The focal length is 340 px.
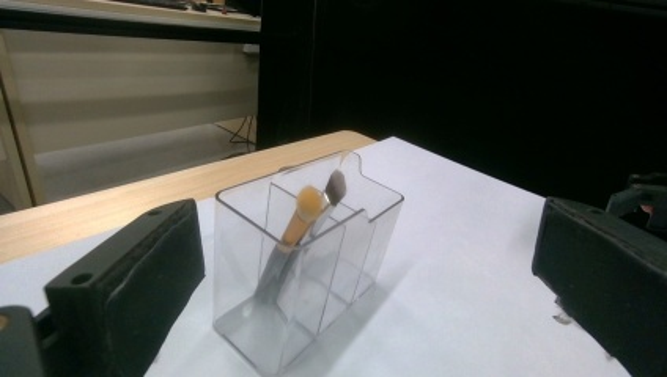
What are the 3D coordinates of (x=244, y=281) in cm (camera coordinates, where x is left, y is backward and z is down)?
(4.9, -18.6, 5.1)

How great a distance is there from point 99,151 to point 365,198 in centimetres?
183.7

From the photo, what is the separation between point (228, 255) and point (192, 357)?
0.237 ft

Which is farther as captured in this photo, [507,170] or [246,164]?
[507,170]

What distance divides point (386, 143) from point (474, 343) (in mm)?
414

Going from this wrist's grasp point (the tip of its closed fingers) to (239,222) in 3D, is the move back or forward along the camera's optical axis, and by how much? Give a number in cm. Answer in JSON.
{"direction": "forward", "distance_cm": 5.8}

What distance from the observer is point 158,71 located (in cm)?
138.8

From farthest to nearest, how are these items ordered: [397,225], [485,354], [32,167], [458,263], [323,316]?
[32,167]
[397,225]
[458,263]
[485,354]
[323,316]

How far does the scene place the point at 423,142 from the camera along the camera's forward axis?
4.426 feet

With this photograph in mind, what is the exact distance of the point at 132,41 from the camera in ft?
4.14

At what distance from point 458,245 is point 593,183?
932 mm

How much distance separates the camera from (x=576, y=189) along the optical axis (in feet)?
3.48

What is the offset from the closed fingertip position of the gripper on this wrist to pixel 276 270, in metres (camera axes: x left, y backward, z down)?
(0.038, -0.056, 0.033)

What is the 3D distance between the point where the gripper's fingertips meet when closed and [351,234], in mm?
87

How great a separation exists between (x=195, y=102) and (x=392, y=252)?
151.5 centimetres

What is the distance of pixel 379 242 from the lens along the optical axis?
0.828 ft

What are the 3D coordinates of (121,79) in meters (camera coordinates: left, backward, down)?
(0.808, -1.289, -0.417)

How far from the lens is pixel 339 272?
21.0 centimetres

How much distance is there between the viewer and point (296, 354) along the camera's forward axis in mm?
214

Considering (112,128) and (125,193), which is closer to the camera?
(125,193)

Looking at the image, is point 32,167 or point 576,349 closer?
point 576,349

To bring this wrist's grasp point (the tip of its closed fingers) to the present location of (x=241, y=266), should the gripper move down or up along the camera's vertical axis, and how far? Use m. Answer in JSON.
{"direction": "down", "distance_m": 0.034}

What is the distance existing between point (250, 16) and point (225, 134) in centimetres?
72.6

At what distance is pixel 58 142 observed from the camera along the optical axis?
120.8 cm

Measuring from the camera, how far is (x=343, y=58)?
58.40 inches

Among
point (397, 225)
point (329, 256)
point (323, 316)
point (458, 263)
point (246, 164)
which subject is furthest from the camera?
point (246, 164)

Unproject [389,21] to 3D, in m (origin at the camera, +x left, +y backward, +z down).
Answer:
(-0.213, -1.312, -0.647)
